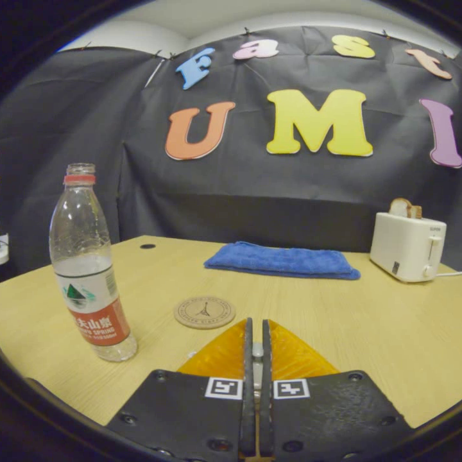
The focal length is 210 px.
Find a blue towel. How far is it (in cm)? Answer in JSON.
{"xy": [246, 257], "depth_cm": 52.6}
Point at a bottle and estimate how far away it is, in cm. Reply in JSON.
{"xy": [88, 244], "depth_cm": 13.2}
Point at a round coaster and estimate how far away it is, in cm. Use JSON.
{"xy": [203, 312], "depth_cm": 28.9}
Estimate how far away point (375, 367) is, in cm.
16.1
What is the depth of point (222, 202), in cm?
72.7
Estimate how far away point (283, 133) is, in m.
0.66
